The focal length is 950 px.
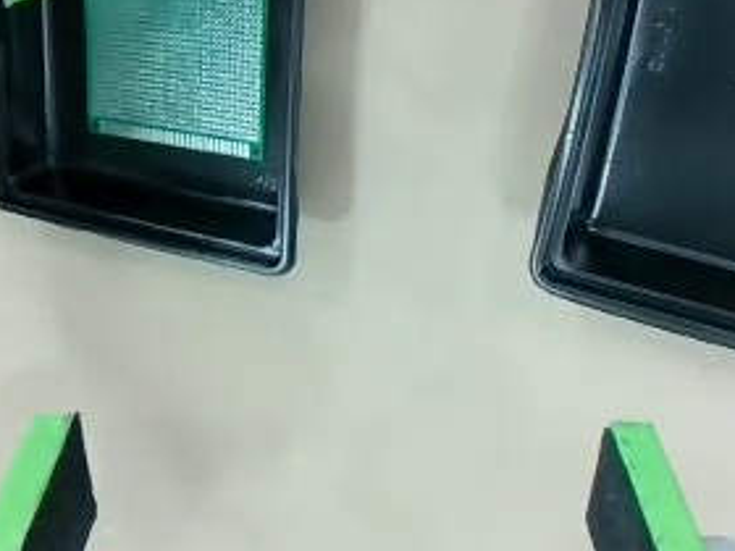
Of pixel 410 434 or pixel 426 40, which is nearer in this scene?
pixel 426 40

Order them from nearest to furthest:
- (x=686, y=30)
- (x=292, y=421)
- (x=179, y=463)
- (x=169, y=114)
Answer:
(x=686, y=30), (x=169, y=114), (x=292, y=421), (x=179, y=463)

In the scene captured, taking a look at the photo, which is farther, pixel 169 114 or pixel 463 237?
pixel 169 114

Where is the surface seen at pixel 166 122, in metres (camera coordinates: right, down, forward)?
(-0.078, -0.059, 0.353)

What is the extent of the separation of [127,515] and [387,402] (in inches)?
6.66

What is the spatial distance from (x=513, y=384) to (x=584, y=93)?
12.3 centimetres

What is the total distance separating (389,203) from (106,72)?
0.126 m

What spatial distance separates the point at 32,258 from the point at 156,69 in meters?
0.121

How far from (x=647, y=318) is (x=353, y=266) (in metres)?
0.116

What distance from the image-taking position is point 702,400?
315 millimetres

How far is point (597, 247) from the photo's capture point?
0.965 feet

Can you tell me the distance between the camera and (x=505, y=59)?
297mm

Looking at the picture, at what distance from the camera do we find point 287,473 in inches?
15.69

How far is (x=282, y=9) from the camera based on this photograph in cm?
29.1

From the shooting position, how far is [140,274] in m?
0.388

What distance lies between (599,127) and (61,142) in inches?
8.62

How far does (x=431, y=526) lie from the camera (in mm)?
380

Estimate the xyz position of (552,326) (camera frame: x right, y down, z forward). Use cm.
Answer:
(6.5, 1.9, 32.7)

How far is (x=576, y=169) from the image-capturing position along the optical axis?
0.270 m

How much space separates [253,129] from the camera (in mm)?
340

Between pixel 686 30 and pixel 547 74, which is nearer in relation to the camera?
pixel 686 30

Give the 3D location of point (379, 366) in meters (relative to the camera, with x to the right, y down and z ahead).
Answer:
(0.005, 0.035, 0.360)

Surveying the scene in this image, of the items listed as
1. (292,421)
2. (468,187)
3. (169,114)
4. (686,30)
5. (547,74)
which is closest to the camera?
(686,30)
